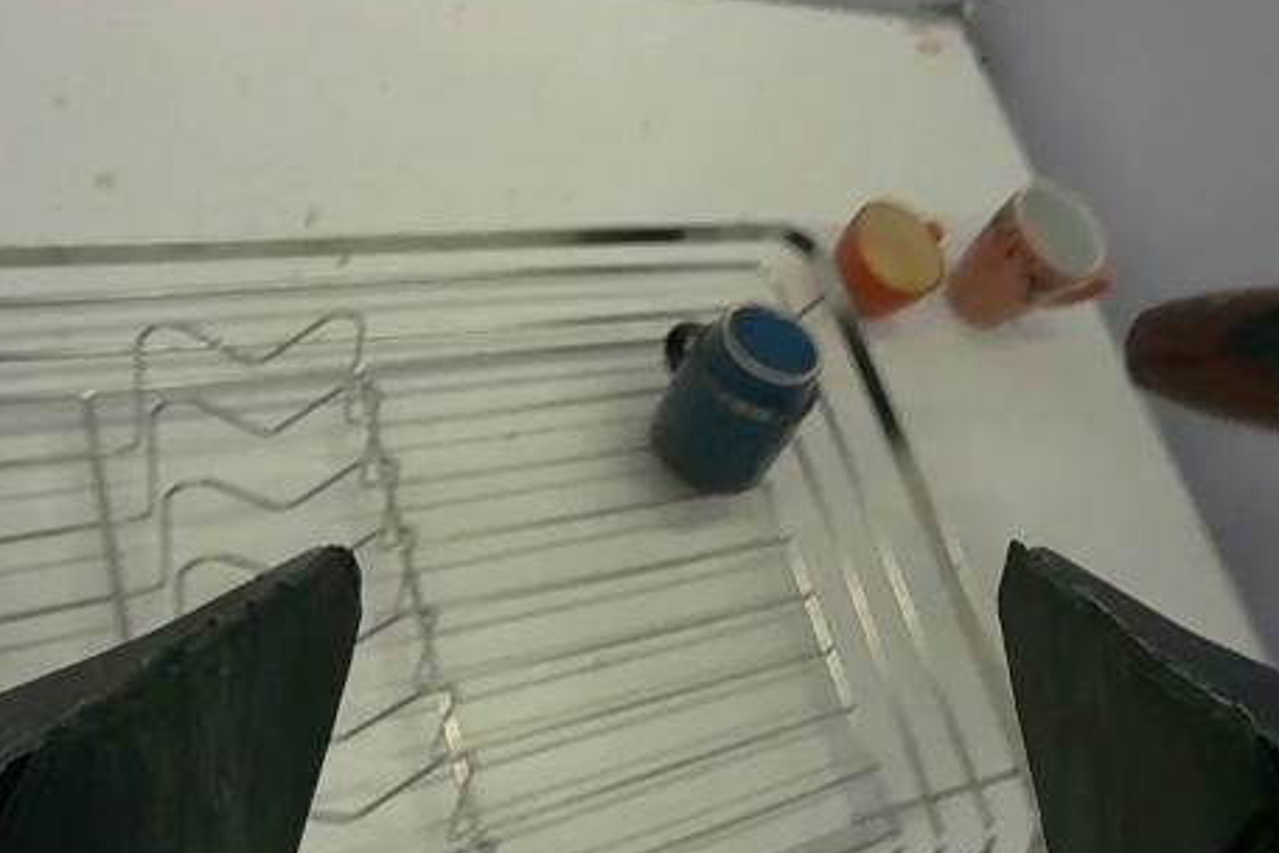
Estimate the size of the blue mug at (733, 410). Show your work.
Real size ≈ 9.0 cm
Endpoints: (720, 490), (752, 307)
Size in the image = √((752 - 720)² + (490 - 307)²) = 186 px
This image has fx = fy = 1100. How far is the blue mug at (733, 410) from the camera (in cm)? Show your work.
Depth = focal length · real size / size in the image = 1100 · 9.0 / 186 = 53.2 cm
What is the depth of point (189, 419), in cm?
47.0
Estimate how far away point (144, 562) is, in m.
0.437
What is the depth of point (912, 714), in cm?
57.8
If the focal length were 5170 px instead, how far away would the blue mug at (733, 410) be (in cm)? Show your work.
Depth = focal length · real size / size in the image = 5170 · 9.0 / 186 = 250.2 cm
